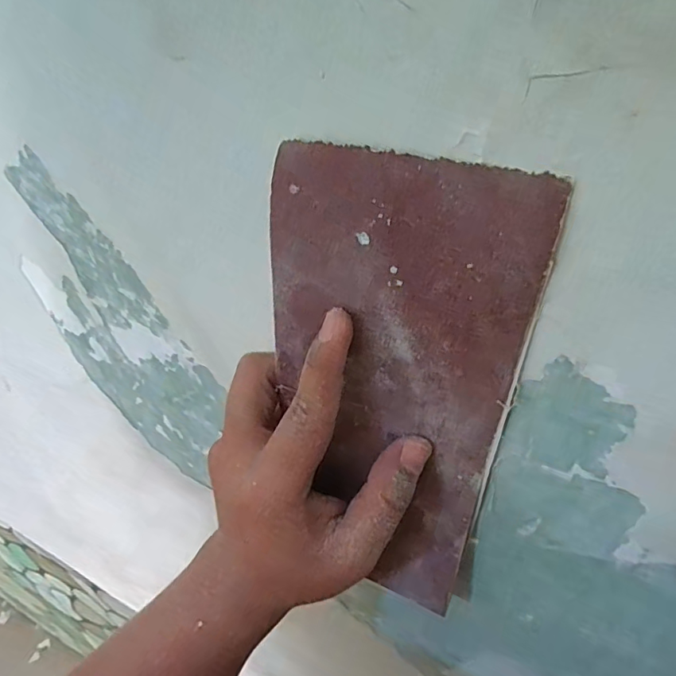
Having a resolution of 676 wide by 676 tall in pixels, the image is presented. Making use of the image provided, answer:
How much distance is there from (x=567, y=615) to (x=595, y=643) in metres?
0.022

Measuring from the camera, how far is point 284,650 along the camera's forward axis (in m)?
0.786

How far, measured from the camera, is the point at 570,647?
0.288 metres

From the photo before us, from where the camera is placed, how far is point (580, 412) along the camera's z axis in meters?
0.196

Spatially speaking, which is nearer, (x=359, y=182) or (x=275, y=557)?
(x=359, y=182)

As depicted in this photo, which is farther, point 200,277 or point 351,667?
point 351,667

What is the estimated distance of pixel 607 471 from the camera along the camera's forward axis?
0.676 feet

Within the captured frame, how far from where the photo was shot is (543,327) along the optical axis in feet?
0.594

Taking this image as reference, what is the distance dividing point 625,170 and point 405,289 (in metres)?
0.077

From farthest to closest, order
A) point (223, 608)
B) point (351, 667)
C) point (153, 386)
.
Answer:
point (351, 667)
point (153, 386)
point (223, 608)

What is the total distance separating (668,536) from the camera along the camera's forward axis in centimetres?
21.0

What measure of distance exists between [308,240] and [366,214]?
1.00 inches

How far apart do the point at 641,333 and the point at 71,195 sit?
0.878ft

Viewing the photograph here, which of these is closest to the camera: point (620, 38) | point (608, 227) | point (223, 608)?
point (620, 38)

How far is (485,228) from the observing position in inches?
6.42

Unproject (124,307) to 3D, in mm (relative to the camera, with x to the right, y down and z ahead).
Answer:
(-127, -18, 302)

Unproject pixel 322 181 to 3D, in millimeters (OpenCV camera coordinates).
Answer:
(-5, -55, 177)

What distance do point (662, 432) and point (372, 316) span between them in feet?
0.375

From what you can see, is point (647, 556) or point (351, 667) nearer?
point (647, 556)

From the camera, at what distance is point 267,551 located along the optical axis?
0.745 feet

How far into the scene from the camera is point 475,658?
35.4 cm

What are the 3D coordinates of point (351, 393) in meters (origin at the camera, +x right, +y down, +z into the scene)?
(0.006, 0.025, 0.229)

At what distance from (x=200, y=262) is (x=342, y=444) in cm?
11.7
